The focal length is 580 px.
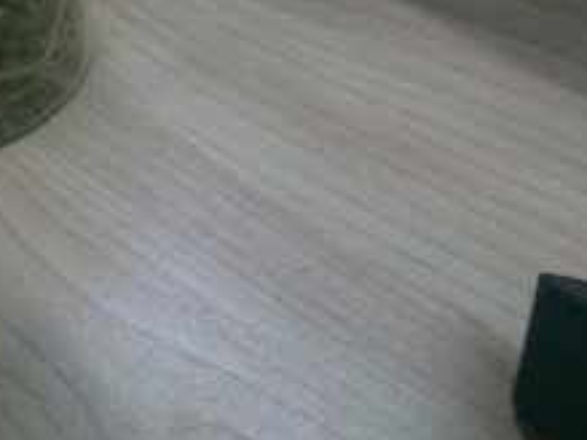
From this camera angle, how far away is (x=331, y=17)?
0.113 m

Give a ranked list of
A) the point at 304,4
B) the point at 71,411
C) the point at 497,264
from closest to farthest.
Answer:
1. the point at 71,411
2. the point at 497,264
3. the point at 304,4

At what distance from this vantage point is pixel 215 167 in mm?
92

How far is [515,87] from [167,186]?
0.203 feet

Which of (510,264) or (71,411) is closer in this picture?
(71,411)

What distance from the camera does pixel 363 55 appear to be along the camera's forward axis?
0.357ft

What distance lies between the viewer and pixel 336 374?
77 mm

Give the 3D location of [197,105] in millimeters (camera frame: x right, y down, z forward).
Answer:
(-16, -19, 98)

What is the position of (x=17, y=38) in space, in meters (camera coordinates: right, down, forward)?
(-0.038, -0.025, 0.076)

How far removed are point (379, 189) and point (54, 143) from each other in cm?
5.2

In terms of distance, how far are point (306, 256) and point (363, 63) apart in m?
0.041

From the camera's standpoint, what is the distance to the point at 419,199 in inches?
3.68

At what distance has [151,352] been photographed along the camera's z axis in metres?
0.075

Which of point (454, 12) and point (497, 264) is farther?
point (454, 12)

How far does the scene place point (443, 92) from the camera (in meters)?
0.106

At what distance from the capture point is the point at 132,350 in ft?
0.244

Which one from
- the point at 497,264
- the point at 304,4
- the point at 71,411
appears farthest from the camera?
the point at 304,4

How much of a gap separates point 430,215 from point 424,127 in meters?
0.017

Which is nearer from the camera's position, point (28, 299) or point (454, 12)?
point (28, 299)

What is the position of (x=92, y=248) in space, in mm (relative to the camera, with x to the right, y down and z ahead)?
(-29, 4, 81)

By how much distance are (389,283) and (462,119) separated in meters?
0.034

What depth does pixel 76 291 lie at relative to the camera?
0.077m

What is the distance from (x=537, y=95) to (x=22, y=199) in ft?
0.284
